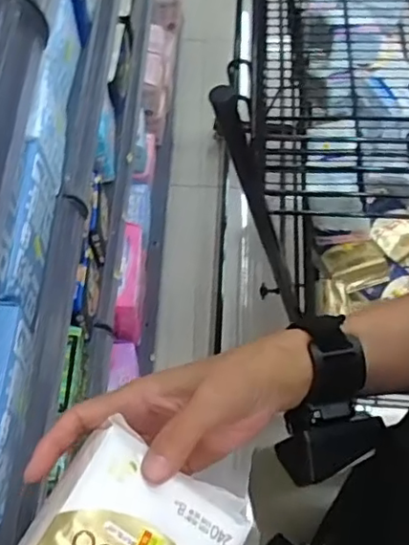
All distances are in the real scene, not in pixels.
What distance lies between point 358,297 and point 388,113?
298 mm

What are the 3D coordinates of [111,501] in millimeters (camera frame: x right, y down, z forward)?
(-44, 106, 278)

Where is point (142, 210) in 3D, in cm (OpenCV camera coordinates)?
(-14.2, -14.0, 133.0)

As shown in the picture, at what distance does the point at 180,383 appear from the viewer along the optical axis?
333 mm

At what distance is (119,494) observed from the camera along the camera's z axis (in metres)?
0.281

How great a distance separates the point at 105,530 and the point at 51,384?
0.475 metres

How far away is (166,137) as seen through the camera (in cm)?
163.0

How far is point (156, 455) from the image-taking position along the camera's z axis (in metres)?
0.293

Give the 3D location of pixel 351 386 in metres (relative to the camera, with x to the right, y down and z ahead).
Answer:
(0.091, 0.072, 0.383)

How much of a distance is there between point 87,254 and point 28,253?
1.122 feet

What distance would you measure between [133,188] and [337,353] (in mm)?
1006

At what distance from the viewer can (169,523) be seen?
0.286 metres

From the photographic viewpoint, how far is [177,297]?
1.502m

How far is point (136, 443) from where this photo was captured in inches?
11.99

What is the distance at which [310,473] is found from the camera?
14.26 inches

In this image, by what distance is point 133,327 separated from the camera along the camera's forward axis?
1.161 m
